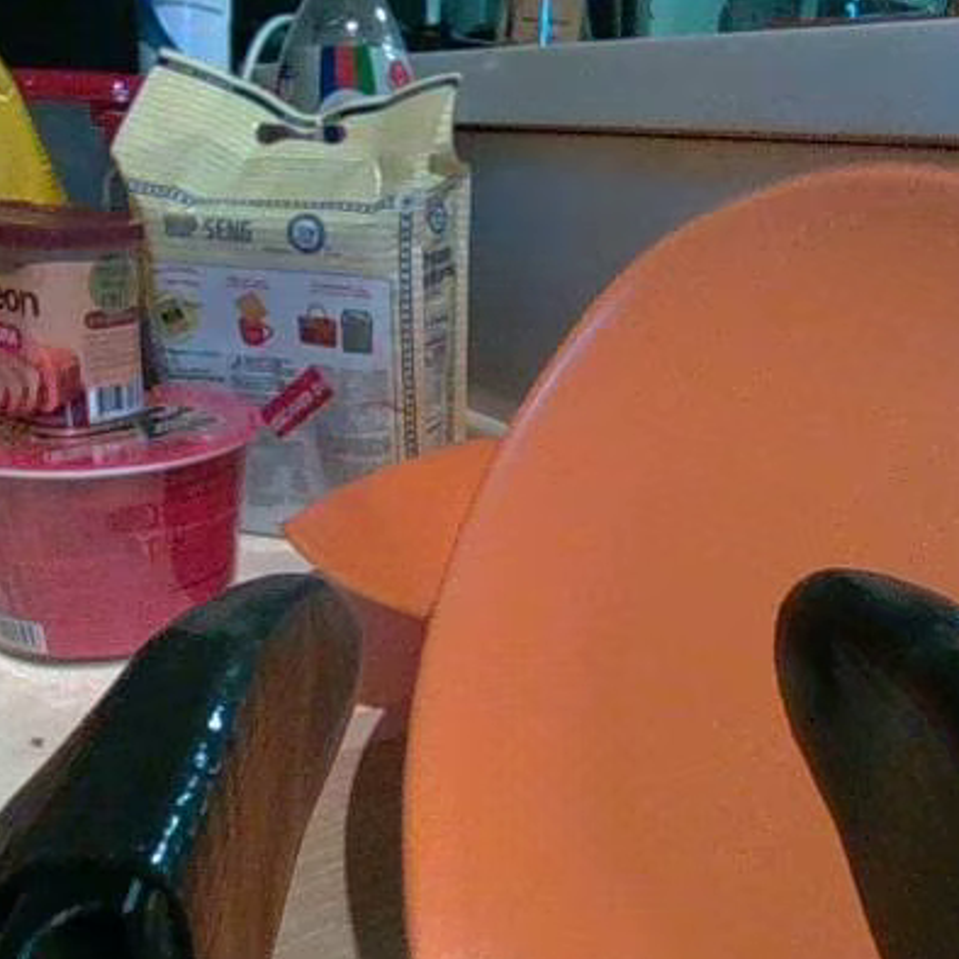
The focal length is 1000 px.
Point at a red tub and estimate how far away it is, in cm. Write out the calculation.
Pixel: (93, 536)
Edge pixels: (84, 437), (110, 657)
Size in the image = √((110 − 84)² + (657 − 437)²) = 222 px
Real size ≈ 8.7 cm
Depth = focal length × real size ÷ size in the image = 1000 × 8.7 ÷ 222 = 39.2 cm
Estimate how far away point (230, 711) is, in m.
0.071
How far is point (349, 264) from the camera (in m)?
0.435
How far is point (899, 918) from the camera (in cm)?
8.1
